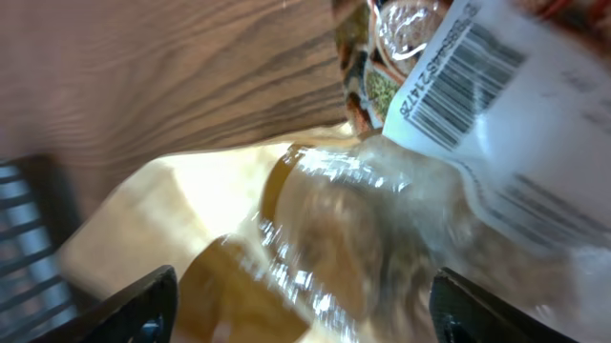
how far till the fingertips are even with the white label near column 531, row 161
Answer in inches. Leave out the unit. -> 0.7
which way to nudge the arm for the white label, left or right -> right
wrist view, fingers at the white label, up or down? -> up
